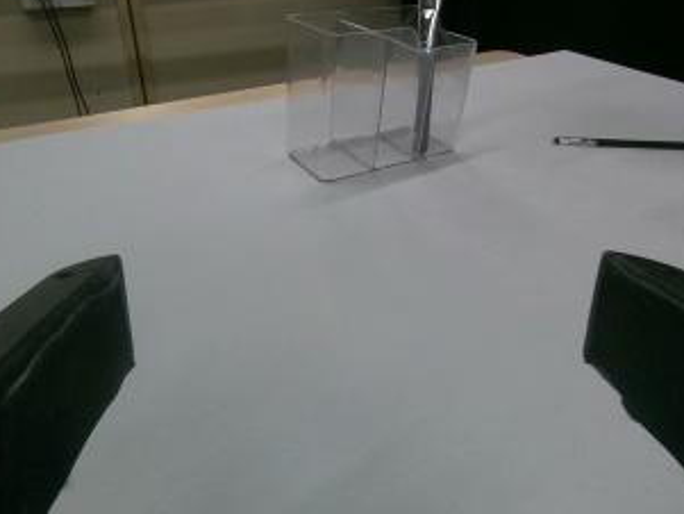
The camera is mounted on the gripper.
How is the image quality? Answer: The image is somewhat dim, soft and grainy.
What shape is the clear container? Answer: Rectangular with rounded corners
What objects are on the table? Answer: A clear divided holder and two brushes
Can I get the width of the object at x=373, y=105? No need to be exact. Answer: roughly 0.13 m
